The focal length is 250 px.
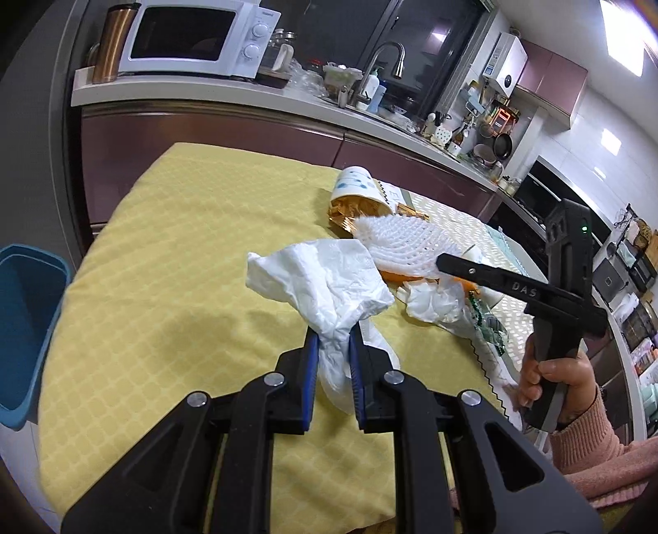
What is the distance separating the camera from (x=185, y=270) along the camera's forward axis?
16.4 centimetres

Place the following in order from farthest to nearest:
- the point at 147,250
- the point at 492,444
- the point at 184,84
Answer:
1. the point at 184,84
2. the point at 147,250
3. the point at 492,444

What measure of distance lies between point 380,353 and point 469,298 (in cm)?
19.9

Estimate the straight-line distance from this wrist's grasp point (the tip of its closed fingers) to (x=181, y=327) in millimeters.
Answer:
92

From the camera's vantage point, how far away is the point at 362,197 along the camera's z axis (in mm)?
299

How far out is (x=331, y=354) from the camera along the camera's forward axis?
10.6 centimetres

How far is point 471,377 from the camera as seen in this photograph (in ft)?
0.637

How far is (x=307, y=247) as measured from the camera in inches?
4.97

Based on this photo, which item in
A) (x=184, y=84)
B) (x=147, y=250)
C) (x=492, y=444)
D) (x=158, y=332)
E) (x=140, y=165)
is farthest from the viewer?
(x=140, y=165)

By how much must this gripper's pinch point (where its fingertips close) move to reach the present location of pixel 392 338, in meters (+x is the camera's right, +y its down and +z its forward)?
(0.050, 0.025, 0.065)

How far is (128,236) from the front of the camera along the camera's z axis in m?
0.158

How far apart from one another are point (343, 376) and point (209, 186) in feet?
0.804

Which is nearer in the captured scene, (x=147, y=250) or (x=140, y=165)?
(x=147, y=250)

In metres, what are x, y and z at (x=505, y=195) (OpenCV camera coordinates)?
(1.261, -0.508, 1.468)

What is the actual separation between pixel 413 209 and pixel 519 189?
203.2cm

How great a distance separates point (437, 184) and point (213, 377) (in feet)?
3.931

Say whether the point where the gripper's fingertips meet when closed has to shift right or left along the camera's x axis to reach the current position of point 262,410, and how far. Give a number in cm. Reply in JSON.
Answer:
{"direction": "left", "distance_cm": 1.8}

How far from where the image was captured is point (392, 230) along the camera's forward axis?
23.2 centimetres

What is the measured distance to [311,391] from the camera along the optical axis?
0.072m

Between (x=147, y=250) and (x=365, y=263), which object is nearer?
(x=365, y=263)

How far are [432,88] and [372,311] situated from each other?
2.065 m

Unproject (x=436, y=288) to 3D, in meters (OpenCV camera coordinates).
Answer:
(0.097, 0.021, 0.221)

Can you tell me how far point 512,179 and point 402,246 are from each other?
2264 millimetres

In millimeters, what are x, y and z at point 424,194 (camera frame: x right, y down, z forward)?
(430, -326, 1084)

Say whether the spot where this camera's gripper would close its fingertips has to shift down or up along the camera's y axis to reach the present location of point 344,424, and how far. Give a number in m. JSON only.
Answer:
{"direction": "down", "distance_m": 0.060}

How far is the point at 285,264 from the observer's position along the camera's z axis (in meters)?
0.122
